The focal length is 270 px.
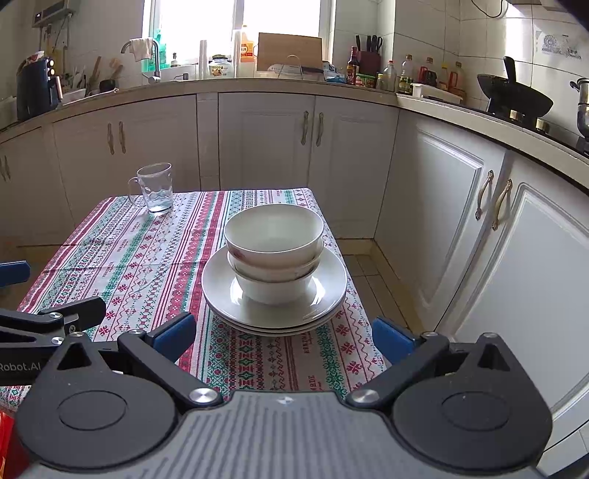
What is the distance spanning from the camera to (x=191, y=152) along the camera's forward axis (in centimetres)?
104.3

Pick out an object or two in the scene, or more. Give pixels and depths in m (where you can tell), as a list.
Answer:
- striped patterned cloth [140, 265]: 0.413 m
- glass mug [155, 190]

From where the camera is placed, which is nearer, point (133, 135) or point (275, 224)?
point (275, 224)

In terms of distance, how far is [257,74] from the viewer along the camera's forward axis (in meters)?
1.218

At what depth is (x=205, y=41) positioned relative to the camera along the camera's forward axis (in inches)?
42.36

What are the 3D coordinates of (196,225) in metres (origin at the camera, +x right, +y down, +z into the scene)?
(-0.176, -0.055, 0.523)

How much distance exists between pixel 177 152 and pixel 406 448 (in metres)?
1.195

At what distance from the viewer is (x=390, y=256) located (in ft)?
3.963

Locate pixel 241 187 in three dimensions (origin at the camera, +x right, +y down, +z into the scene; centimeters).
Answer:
(-19.1, -28.6, 116.5)

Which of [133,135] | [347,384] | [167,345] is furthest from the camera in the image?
[133,135]

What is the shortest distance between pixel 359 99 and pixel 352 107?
0.055m

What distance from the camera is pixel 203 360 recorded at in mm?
282

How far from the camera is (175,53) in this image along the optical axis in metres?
1.188

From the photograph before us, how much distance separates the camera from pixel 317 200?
1.235 metres

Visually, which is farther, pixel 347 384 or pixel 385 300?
pixel 385 300

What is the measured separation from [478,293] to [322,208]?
2.608ft

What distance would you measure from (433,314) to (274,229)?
2.540ft

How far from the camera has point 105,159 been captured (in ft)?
3.236
